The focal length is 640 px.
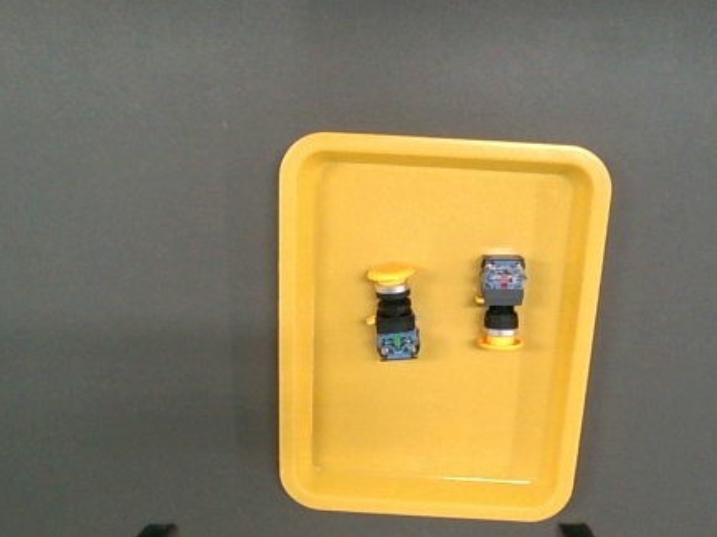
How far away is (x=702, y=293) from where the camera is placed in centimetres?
53.2

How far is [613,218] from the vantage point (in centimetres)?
52.9

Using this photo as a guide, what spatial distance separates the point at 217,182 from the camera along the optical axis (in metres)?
0.558

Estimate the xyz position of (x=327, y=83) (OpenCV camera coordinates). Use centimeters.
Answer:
(-2.4, -14.9, 53.4)

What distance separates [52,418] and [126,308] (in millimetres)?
138

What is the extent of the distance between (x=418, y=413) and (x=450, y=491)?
0.080m

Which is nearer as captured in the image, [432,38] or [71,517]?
[432,38]

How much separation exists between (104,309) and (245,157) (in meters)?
0.191

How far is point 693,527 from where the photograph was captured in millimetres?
570

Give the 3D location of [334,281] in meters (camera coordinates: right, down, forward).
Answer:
(-0.020, 0.012, 0.560)

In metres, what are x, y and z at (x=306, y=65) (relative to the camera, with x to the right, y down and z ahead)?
(-0.041, -0.163, 0.534)

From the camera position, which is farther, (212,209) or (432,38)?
(212,209)

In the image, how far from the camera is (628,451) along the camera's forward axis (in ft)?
1.848

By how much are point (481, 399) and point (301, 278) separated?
19.4 cm

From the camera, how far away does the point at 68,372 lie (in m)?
0.604

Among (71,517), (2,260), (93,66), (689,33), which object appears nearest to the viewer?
(689,33)

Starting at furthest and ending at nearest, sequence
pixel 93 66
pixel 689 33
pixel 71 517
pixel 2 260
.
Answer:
pixel 71 517 → pixel 2 260 → pixel 93 66 → pixel 689 33

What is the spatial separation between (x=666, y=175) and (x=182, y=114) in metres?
0.404

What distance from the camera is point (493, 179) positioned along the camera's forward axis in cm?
53.2

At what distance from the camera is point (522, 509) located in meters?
0.556

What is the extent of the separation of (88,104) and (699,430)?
60.5cm

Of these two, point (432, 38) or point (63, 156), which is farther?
point (63, 156)

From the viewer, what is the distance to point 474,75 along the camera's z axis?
521 millimetres
